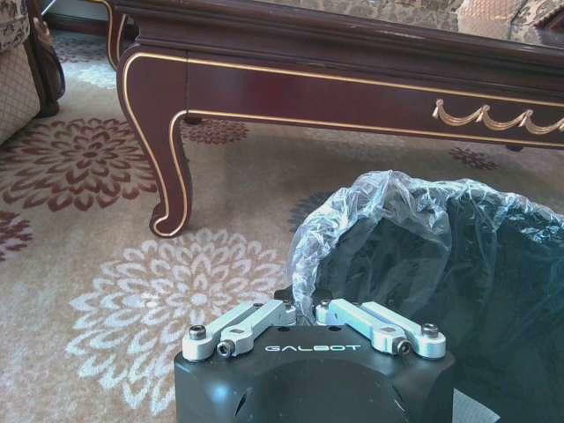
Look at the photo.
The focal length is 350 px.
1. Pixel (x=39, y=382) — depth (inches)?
roughly 20.1in
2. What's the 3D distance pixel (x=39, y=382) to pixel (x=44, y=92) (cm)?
roughly 100.5cm
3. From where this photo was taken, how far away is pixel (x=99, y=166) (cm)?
roughly 100.2cm
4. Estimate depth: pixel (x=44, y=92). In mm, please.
roughly 1139mm
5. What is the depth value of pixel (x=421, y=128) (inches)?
roughly 28.3in
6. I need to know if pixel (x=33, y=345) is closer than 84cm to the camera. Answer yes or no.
yes
